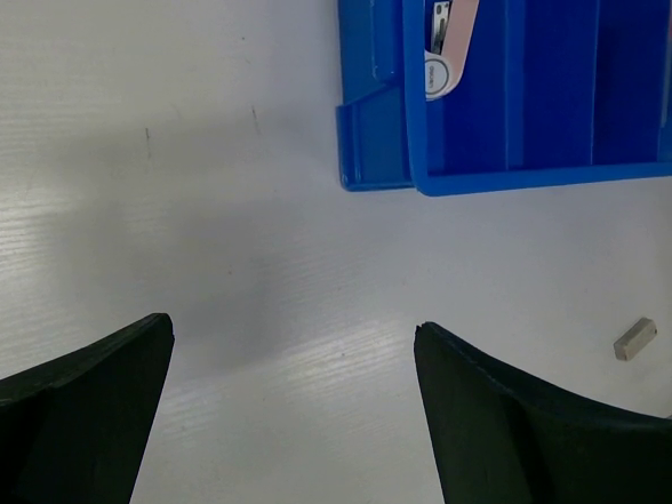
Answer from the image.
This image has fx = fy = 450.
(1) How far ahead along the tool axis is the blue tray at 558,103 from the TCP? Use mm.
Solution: About 233 millimetres along the axis.
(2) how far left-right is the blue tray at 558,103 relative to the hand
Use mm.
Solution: Should be 191 millimetres to the right.
